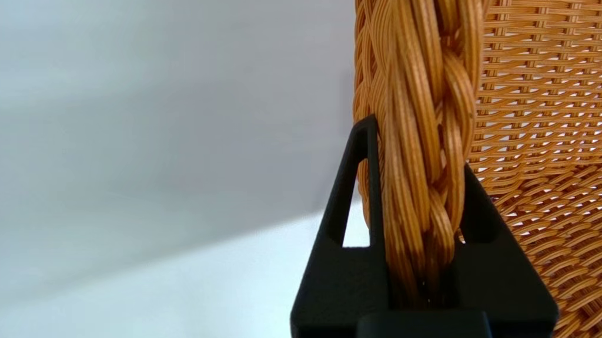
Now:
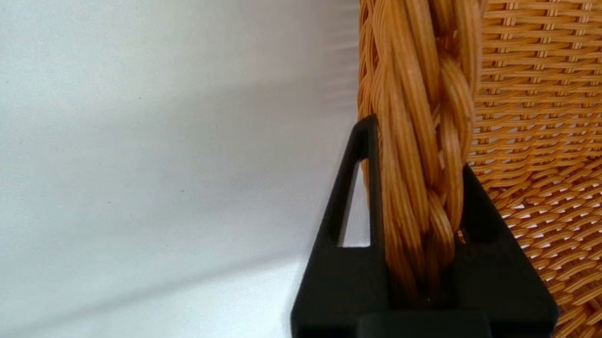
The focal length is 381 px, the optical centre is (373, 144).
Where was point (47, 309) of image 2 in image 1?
[299, 218]
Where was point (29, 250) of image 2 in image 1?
[307, 174]
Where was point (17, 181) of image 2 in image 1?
[320, 130]
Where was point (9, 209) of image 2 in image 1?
[310, 147]
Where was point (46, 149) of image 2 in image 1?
[337, 113]
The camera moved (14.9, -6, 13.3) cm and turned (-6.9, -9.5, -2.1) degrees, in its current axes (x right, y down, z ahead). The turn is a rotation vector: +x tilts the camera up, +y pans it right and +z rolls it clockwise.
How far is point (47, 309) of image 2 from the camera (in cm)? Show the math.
Match in image 1: (299, 218)
Lens distortion: small
Without the rotation = (299, 218) rotated by (6.9, 9.5, 2.1) degrees = (362, 169)
Disparity in x = 362 - 47 = 315 px
Pixels from centre = 362 - 373 = -11 px
Depth = (focal length * move right - pixels from centre * move ahead) / disparity = (381 * 14.9 - (-11) * 13.3) / 315 = (5676.9 - (-146.3)) / 315 = 5823.2 / 315 = 18.5 cm
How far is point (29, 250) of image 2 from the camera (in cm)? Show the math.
Match in image 1: (307, 174)
Lens distortion: small
Without the rotation = (307, 174) rotated by (6.9, 9.5, 2.1) degrees = (371, 127)
Disparity in x = 371 - 29 = 342 px
Pixels from centre = 371 - 373 = -2 px
Depth = (focal length * move right - pixels from centre * move ahead) / disparity = (381 * 14.9 - (-2) * 13.3) / 342 = (5676.9 - (-26.6)) / 342 = 5703.5 / 342 = 16.7 cm
